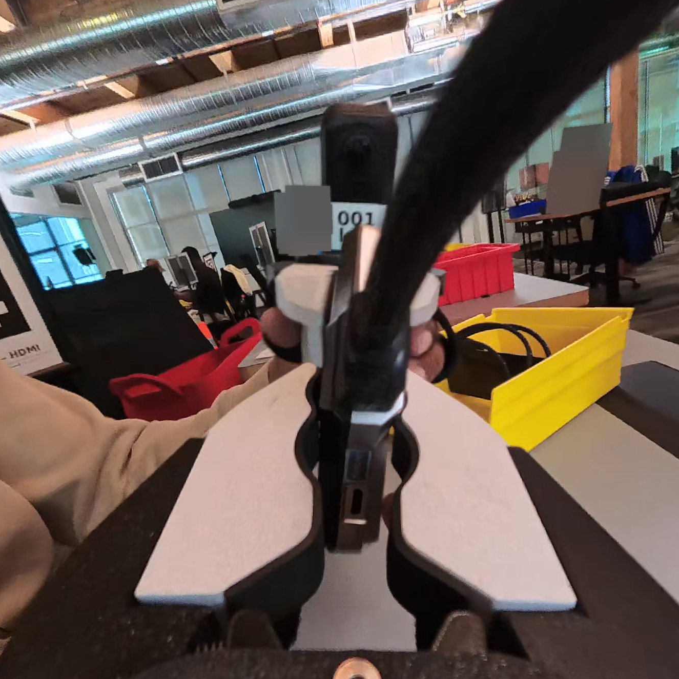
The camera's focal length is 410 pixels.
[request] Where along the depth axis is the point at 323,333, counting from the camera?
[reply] 143 mm
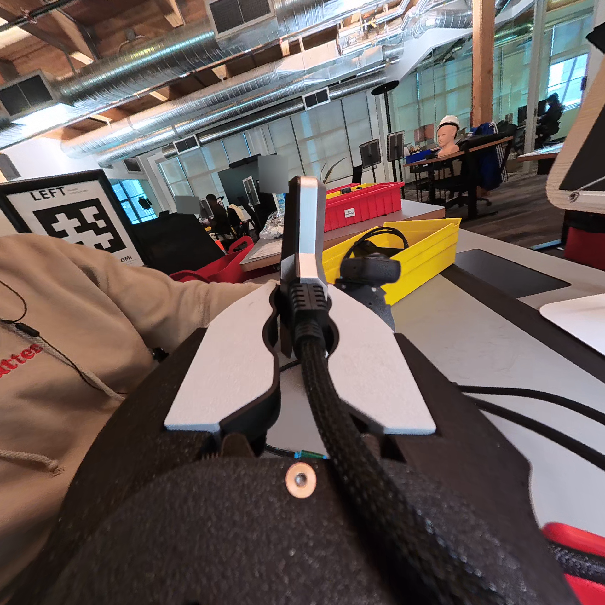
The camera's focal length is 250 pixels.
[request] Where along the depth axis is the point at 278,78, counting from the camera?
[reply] 4810 mm
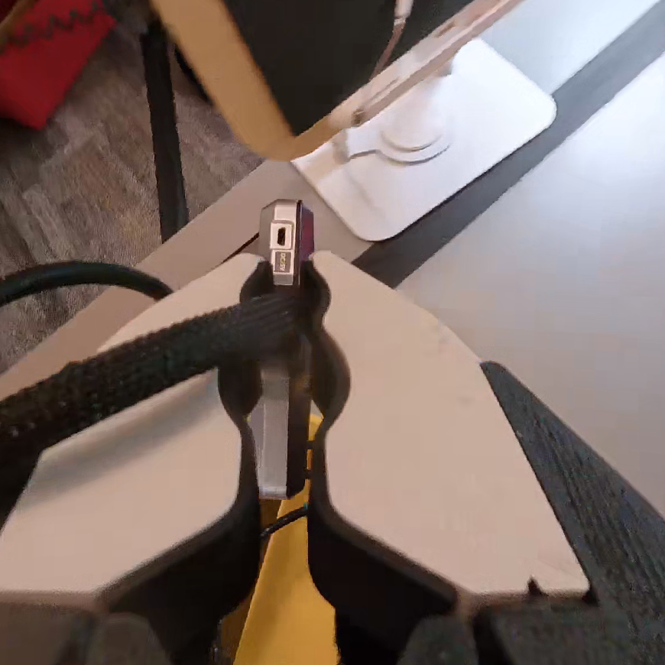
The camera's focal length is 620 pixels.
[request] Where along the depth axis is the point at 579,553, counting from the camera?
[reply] 72 mm
